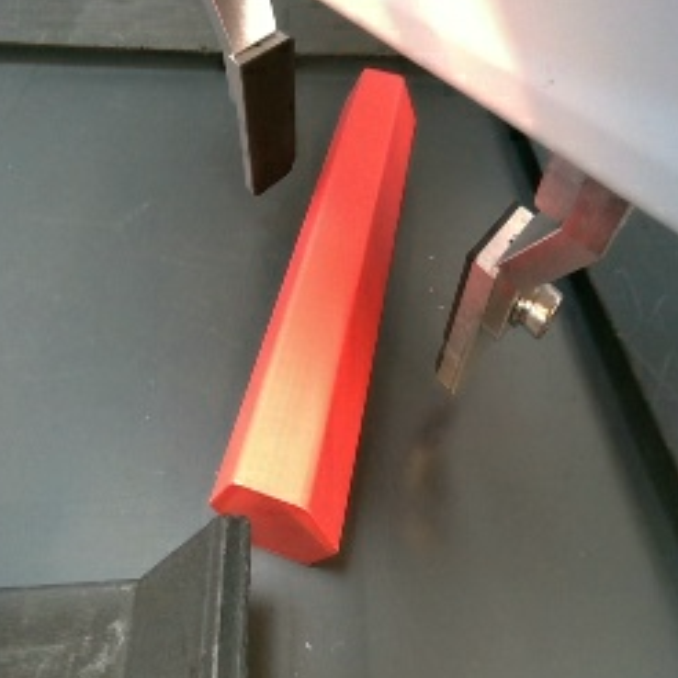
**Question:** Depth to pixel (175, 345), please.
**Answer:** Pixel (175, 345) lies at roughly 5.7 in from the camera.

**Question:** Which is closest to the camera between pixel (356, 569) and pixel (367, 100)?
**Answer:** Between pixel (356, 569) and pixel (367, 100), the one that comes first in depth is pixel (356, 569).

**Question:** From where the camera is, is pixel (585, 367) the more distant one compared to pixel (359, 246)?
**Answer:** Yep

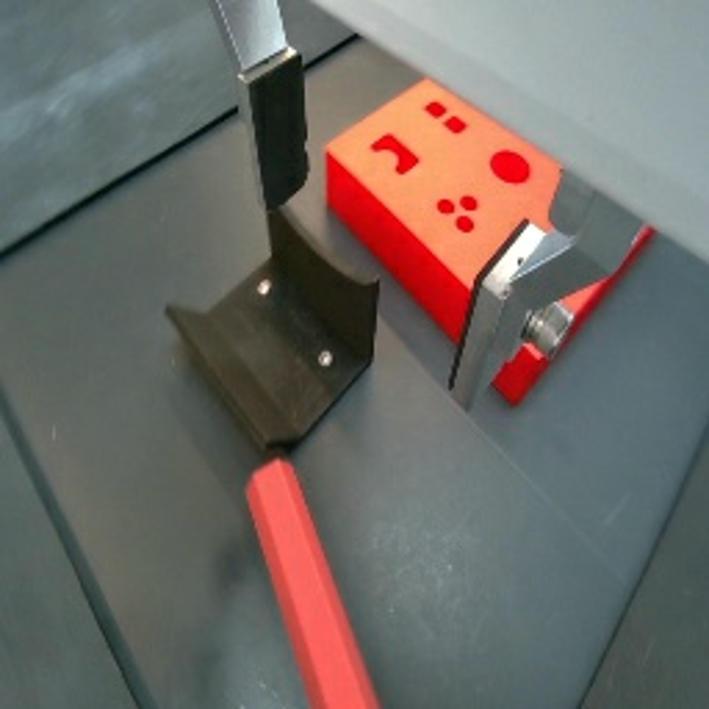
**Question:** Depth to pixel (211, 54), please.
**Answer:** Pixel (211, 54) lies at roughly 18.5 in from the camera.

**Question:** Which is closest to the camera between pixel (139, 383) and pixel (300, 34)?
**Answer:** Between pixel (139, 383) and pixel (300, 34), the one that comes first in depth is pixel (139, 383).

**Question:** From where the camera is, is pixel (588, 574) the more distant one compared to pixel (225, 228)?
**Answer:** Nope

